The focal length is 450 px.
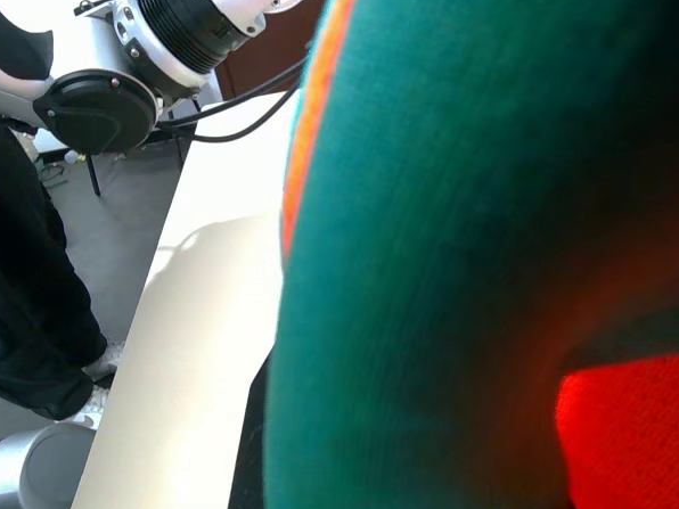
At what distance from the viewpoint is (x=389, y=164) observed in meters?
0.05

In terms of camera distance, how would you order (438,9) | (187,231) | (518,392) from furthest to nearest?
(187,231) → (518,392) → (438,9)

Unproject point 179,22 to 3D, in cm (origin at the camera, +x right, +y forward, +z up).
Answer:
(-8.9, 24.5, 13.0)

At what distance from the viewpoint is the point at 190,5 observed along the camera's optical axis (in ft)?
0.79

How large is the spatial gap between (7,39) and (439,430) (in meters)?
0.30

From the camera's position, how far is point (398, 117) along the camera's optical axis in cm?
4.6

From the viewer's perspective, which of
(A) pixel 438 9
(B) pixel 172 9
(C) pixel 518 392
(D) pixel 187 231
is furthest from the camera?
(D) pixel 187 231

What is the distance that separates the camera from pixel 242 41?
0.27 metres

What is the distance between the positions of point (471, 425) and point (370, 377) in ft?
0.05

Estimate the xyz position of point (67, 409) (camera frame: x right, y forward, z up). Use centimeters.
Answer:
(-57.3, 93.0, -32.7)

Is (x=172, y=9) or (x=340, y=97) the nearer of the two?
(x=340, y=97)

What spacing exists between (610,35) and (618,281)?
2.9cm

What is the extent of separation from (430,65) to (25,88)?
0.29 metres

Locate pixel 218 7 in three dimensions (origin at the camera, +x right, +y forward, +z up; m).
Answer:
(-0.067, 0.243, 0.137)

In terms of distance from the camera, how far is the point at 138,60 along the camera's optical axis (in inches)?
10.06

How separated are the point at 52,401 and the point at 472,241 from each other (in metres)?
1.10

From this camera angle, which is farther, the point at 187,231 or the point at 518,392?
the point at 187,231

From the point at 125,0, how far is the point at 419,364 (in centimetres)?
27.8

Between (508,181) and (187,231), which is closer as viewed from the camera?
(508,181)

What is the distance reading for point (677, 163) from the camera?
1.82 inches

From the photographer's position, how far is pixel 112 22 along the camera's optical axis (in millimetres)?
257

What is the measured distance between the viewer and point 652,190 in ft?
0.16

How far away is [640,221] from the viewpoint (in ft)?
0.16
